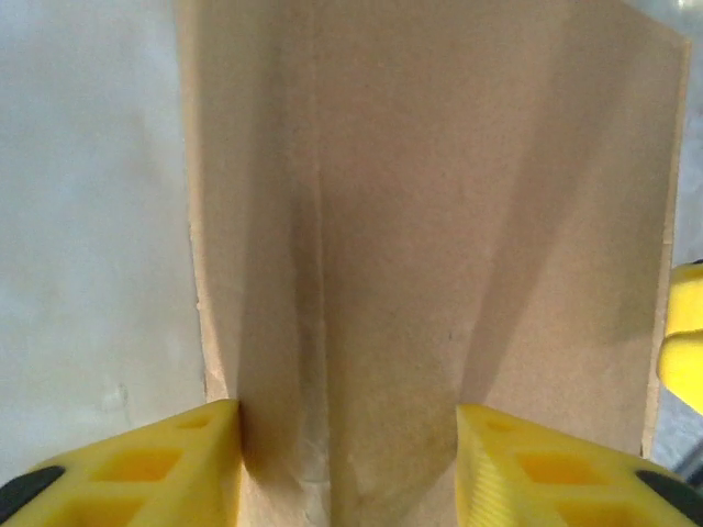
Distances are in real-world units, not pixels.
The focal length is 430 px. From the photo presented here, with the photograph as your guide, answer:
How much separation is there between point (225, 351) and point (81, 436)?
0.119ft

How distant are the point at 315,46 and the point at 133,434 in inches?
2.85

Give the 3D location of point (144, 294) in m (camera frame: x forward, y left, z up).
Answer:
(0.097, 0.045, -0.006)

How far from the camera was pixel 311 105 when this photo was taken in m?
0.070

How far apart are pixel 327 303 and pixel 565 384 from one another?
87 mm

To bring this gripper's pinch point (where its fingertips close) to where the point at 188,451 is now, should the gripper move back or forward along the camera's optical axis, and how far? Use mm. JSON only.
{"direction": "back", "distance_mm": 25}

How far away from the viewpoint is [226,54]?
0.079m

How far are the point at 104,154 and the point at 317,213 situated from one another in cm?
5.1

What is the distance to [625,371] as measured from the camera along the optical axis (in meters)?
0.148

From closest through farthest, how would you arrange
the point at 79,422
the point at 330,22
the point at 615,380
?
the point at 330,22 → the point at 79,422 → the point at 615,380

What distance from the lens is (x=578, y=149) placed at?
4.79 inches

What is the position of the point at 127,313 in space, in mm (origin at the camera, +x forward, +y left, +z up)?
(96, 48, -10)

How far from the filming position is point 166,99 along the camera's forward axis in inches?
3.75

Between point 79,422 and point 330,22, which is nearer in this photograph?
point 330,22

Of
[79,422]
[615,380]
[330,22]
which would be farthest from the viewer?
[615,380]

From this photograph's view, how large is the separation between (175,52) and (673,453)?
453 millimetres

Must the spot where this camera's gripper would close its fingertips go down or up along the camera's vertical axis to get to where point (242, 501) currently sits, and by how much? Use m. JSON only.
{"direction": "down", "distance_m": 0.019}

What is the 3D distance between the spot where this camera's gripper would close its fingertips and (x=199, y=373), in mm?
40

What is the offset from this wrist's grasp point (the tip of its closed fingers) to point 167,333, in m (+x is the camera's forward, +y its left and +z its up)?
(0.008, 0.042, 0.019)

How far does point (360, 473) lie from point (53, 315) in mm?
69

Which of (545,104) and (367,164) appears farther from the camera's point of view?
(545,104)

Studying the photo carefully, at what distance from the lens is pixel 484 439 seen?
0.241 ft

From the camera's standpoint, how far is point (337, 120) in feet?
0.240

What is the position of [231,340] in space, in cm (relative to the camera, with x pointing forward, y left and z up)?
(9.1, 2.4, -1.5)

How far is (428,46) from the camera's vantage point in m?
0.084

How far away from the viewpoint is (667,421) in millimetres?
333

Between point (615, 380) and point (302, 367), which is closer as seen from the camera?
point (302, 367)
